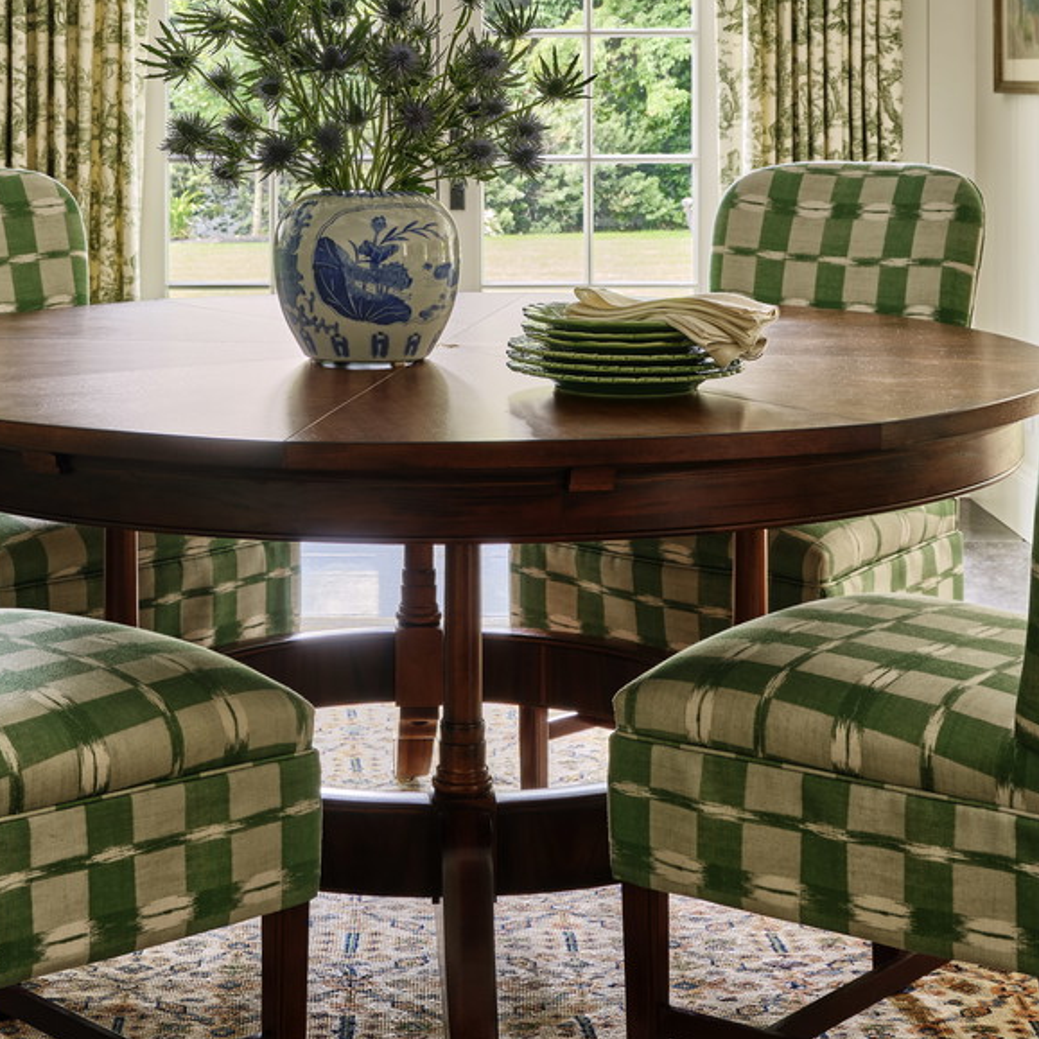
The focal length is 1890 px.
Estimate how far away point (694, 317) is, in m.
2.057
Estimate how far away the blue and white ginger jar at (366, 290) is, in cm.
226.2
